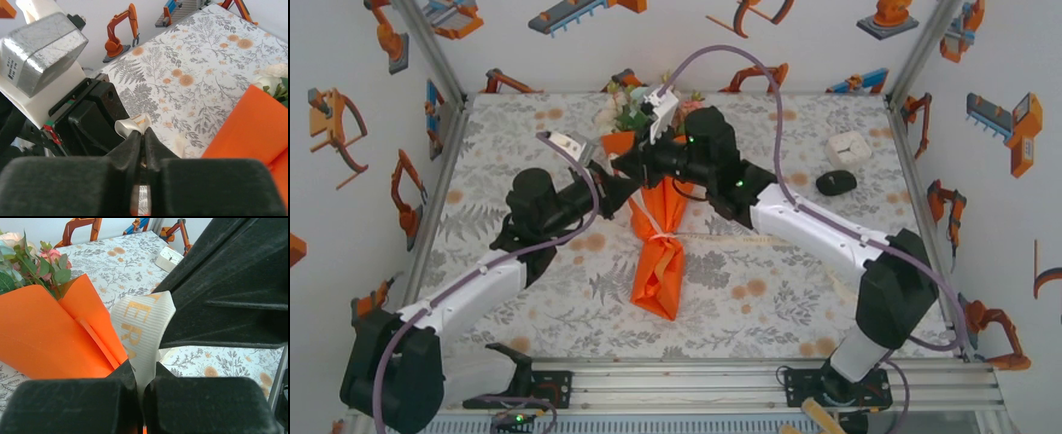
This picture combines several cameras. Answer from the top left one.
- line length the paper seen at x=247, y=126 to pixel x=179, y=133: 15.9 cm
- sensor-to-pixel x=27, y=113 distance: 12.6 cm
- measured depth of pixel x=160, y=80: 52.5 cm
- the paper seen at x=247, y=126 range from camera: 30.3 cm
- pixel x=149, y=132 depth: 12.5 cm
